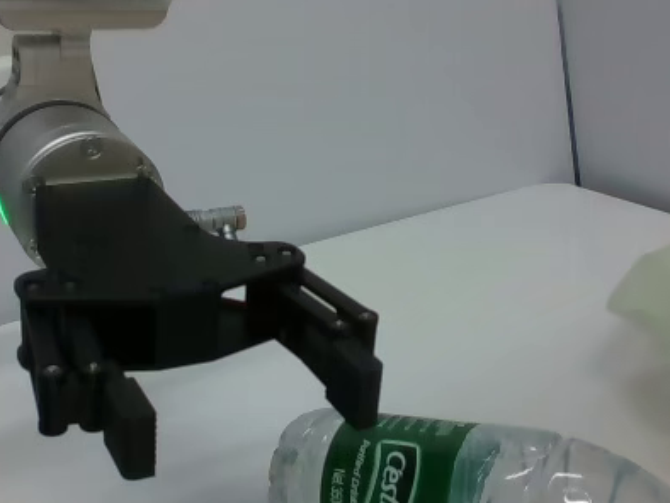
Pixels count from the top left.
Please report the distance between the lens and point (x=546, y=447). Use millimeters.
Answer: 378 millimeters
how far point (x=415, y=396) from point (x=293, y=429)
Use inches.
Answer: 5.9 inches
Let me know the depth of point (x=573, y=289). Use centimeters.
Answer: 68.2 centimeters
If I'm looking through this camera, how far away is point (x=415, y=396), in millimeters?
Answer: 565 millimeters
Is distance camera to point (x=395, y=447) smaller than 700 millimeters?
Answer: yep
